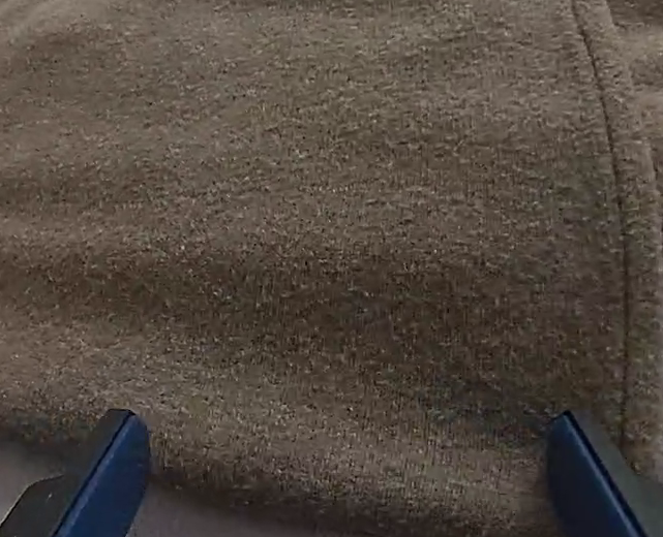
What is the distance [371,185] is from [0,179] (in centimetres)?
11.3

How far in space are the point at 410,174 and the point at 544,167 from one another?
1.16 inches

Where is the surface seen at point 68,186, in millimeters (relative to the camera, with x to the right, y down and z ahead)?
(-72, -22, 164)

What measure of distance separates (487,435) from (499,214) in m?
0.04

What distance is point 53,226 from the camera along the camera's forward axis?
6.26 inches

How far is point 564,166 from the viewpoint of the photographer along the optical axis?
5.01 inches

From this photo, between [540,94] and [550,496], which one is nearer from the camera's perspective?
[550,496]

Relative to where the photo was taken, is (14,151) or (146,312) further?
(14,151)

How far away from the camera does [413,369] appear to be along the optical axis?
0.408ft

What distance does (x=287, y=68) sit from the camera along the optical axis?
0.540ft

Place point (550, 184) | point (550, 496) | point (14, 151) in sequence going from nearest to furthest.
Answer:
point (550, 496)
point (550, 184)
point (14, 151)

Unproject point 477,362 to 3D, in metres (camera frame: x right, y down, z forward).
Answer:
(0.028, 0.018, 0.121)

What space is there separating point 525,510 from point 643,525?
0.04 m

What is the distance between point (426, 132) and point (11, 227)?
11.4 centimetres

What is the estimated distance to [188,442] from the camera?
0.13 meters

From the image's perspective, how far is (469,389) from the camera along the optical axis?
12.0cm

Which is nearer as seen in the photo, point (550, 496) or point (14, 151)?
point (550, 496)

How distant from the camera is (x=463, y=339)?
0.12 m

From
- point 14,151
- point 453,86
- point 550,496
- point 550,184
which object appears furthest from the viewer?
point 14,151

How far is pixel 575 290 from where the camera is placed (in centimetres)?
11.8

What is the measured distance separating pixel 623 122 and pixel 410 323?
66mm

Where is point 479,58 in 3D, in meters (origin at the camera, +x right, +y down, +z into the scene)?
(0.037, -0.052, 0.150)

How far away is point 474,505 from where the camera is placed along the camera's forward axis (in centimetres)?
11.1
